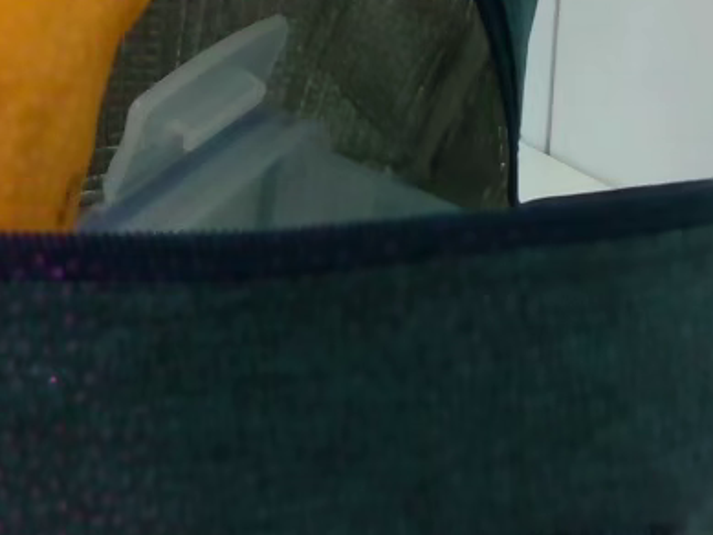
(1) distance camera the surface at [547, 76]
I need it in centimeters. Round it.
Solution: 62 centimeters
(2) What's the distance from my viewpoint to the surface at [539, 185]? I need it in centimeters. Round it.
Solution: 61 centimeters
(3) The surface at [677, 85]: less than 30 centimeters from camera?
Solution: no
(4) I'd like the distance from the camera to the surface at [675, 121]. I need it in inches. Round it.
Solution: 21 inches
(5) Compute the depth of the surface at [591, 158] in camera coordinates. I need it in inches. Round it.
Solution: 24 inches
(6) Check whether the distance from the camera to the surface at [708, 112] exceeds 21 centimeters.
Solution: yes
